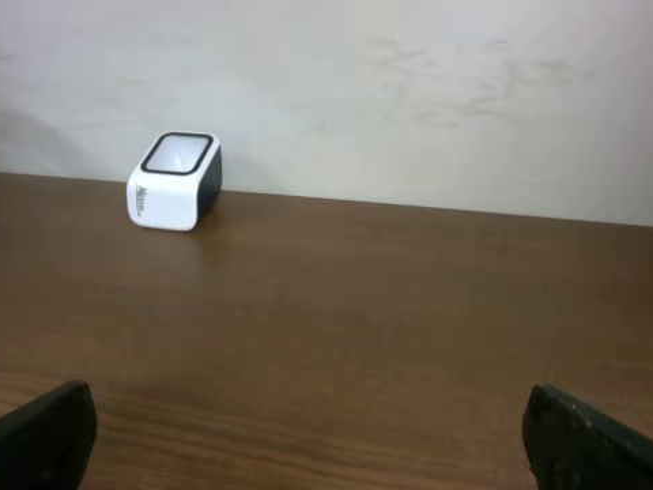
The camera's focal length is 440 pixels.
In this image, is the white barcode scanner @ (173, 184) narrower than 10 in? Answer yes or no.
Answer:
yes
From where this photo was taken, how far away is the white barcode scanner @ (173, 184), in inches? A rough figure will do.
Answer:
20
